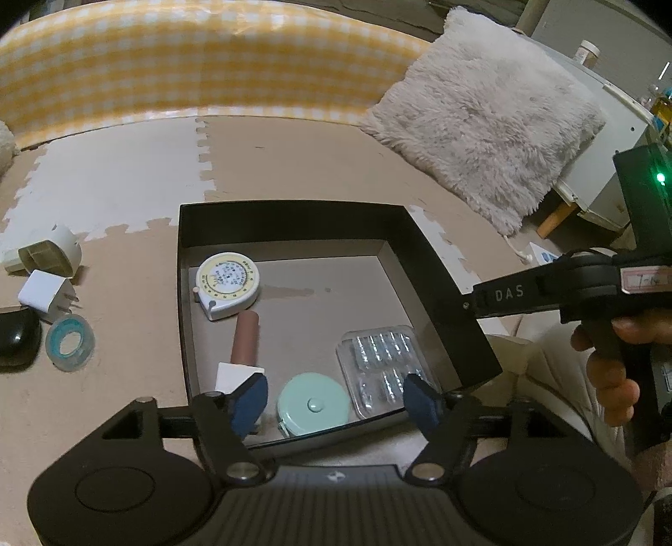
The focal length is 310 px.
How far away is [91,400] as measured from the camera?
16.7cm

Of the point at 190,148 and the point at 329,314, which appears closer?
the point at 329,314

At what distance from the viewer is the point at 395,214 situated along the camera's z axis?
0.29 m

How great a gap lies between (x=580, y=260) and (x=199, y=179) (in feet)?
1.26

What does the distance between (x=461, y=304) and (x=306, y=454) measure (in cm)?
15.9

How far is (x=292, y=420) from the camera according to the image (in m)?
0.20

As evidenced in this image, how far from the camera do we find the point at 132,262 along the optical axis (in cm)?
24.3

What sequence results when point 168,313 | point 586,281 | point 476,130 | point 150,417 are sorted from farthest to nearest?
point 476,130 > point 168,313 > point 586,281 > point 150,417

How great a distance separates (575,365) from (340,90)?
580 millimetres

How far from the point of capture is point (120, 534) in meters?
0.03

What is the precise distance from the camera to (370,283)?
306 mm

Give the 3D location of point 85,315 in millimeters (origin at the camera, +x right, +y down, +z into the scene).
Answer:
(-207, 7, 200)

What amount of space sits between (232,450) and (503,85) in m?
0.59

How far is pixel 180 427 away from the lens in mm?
87

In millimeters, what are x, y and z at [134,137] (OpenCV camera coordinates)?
(-312, -262, 360)

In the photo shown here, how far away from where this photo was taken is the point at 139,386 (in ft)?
0.61

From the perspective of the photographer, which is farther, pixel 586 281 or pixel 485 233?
pixel 485 233

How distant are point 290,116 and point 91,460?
0.61m

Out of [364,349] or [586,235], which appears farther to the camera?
[586,235]

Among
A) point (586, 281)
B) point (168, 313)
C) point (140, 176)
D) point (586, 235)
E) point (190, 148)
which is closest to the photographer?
point (586, 281)

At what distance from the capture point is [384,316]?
0.941 feet

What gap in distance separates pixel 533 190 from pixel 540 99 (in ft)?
0.56

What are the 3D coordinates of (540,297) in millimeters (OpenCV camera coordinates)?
(99, -4, 127)
